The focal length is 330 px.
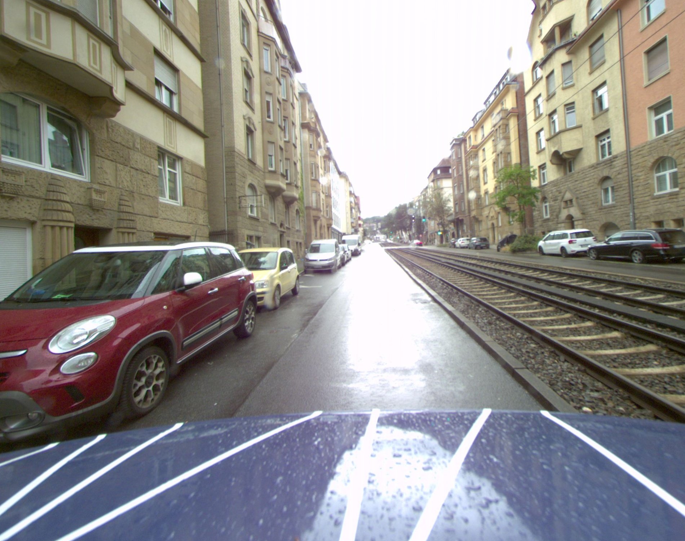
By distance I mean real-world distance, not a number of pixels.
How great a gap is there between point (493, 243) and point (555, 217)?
15985 mm

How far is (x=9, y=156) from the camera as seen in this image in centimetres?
733

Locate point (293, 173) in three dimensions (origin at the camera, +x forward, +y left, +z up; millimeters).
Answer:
(25250, 3615, 7532)

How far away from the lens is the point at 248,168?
60.5ft

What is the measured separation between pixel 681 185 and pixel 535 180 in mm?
15971

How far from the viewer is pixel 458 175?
5568 cm

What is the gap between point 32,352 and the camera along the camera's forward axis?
285 centimetres

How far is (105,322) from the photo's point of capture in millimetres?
3325

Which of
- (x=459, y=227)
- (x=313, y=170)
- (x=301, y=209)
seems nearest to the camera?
(x=301, y=209)

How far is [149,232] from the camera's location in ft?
34.9

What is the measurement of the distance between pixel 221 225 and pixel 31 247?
32.3ft

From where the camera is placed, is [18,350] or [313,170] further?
[313,170]

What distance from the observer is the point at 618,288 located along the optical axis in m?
8.57

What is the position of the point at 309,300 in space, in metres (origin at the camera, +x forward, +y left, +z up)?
(10.07, 0.89, -0.87)

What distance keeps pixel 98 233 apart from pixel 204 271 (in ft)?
19.3

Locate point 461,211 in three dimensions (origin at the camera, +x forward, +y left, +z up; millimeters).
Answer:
(55970, -21475, 10537)

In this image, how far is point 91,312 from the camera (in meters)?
3.80

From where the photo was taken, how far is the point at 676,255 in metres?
11.9

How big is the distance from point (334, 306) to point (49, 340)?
248 inches

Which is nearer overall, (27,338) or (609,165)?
(27,338)

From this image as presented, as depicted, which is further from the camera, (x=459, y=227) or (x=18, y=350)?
(x=459, y=227)

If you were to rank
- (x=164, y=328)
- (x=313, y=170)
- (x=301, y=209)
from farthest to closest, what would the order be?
(x=313, y=170), (x=301, y=209), (x=164, y=328)

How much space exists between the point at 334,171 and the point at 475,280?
4913 cm
